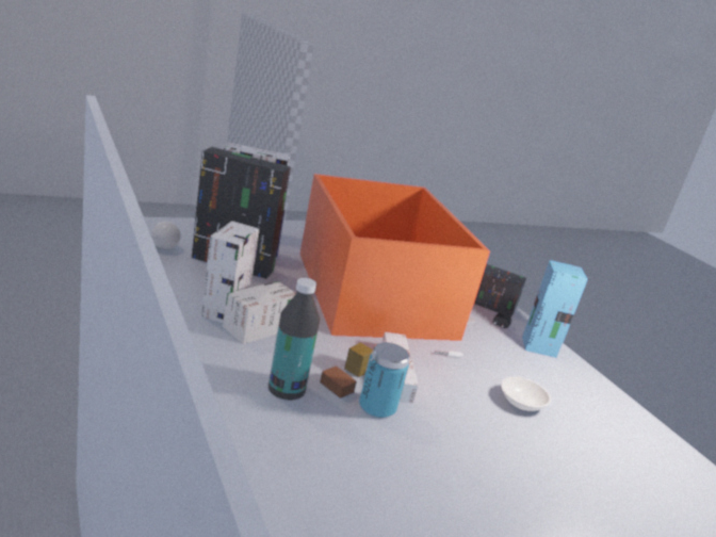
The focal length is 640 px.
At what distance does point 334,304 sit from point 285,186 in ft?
0.994

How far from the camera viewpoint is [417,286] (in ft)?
4.303

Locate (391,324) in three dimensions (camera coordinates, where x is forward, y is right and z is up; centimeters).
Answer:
(133.9, 7.1, -11.8)

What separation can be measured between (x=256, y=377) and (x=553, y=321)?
2.181ft

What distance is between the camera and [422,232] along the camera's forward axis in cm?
163.3

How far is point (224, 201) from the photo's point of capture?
56.58 inches

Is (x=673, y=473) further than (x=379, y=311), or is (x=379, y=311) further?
(x=379, y=311)

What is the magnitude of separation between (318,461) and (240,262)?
0.437m

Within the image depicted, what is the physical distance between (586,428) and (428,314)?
38.0cm

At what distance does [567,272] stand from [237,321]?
0.698m

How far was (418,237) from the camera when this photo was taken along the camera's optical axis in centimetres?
165.8

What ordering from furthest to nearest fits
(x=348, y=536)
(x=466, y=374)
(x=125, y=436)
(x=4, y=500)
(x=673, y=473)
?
1. (x=4, y=500)
2. (x=466, y=374)
3. (x=673, y=473)
4. (x=125, y=436)
5. (x=348, y=536)

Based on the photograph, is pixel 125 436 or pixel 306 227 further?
pixel 306 227

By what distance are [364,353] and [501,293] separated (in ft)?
1.673

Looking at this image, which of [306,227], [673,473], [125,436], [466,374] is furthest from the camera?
[306,227]

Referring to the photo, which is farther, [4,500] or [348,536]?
[4,500]

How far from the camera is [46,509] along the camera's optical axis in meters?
1.881

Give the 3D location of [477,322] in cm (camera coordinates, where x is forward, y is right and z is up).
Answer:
(150.6, 28.4, -12.8)

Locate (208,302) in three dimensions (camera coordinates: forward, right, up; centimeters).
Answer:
(126.2, -29.7, -6.7)

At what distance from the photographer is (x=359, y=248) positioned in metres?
1.240

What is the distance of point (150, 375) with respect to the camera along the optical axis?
30.06 inches

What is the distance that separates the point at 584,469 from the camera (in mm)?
1081

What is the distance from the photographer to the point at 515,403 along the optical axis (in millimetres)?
1188
